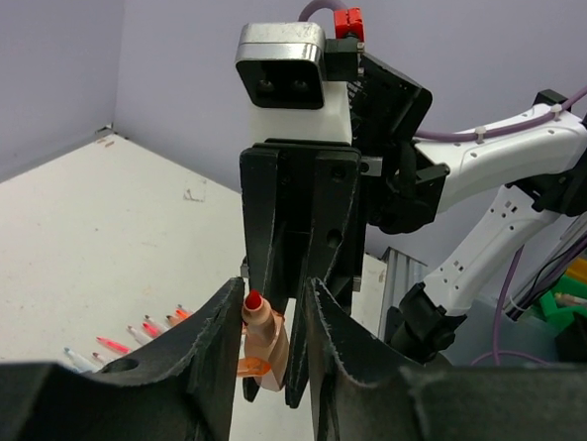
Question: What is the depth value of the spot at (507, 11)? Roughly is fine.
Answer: 62 cm

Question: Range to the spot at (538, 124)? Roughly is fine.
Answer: 38 cm

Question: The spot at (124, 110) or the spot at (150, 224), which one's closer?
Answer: The spot at (150, 224)

